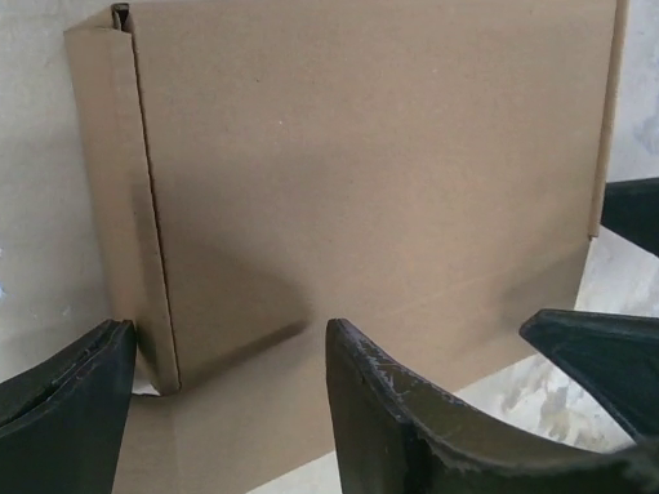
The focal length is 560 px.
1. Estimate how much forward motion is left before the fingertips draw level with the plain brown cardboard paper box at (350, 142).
About 3.7 cm, forward only.
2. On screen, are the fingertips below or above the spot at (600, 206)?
In the picture, the fingertips are below the spot at (600, 206).
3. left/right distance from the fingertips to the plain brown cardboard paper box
It comes to 3.3 cm right.
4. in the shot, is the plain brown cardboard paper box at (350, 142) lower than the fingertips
No.
